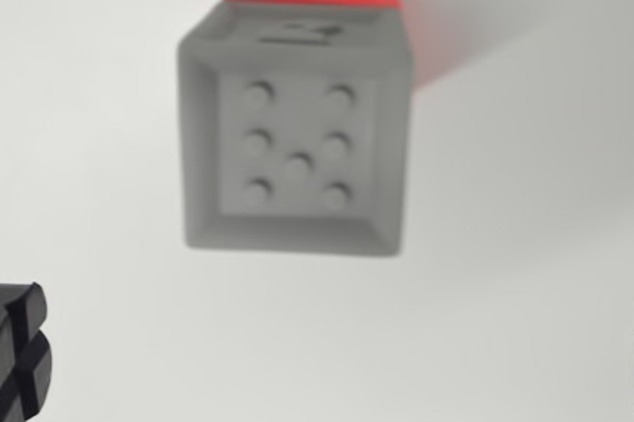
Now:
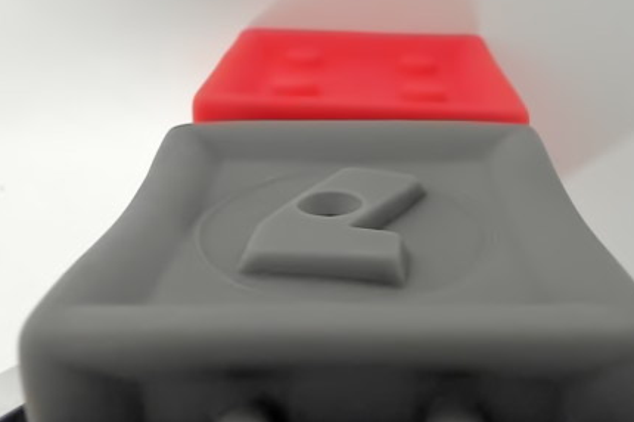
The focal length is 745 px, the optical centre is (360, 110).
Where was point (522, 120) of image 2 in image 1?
[395, 6]
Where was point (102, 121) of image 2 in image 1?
[159, 20]
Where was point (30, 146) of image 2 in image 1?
[113, 34]
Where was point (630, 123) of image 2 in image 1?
[486, 35]
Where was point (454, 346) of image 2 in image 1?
[334, 63]
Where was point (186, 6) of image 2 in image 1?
out of view
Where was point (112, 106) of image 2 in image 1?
[166, 10]
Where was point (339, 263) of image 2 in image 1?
[292, 40]
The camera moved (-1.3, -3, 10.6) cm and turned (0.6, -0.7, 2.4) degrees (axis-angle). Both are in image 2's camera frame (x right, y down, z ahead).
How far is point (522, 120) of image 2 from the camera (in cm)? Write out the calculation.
Same point in image 1: (395, 6)
Lens distortion: small
Without the rotation = (395, 6) rotated by (-0.6, 0.7, -2.4) degrees = (400, 12)
Disparity in x = 400 - 522 = -122 px
Pixels from centre = 400 - 360 = 40 px
Depth = (focal length × move right - pixels from centre × move ahead) / disparity = (745 × (-1.3) - 40 × 10.6) / (-122) = (-968.5 - 424) / (-122) = -1392.5 / (-122) = 11.4 cm
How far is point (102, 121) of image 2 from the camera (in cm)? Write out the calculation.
Same point in image 1: (159, 20)
Lens distortion: small
Without the rotation = (159, 20) rotated by (-0.6, 0.7, -2.4) degrees = (166, 36)
Disparity in y = 36 - 121 = -85 px
Pixels from centre = 36 - 110 = -74 px
Depth = (focal length × move down - pixels from centre × move ahead) / disparity = (745 × (-3) - (-74) × 10.6) / (-85) = (-2235 - (-784.4)) / (-85) = -1450.6 / (-85) = 17.1 cm
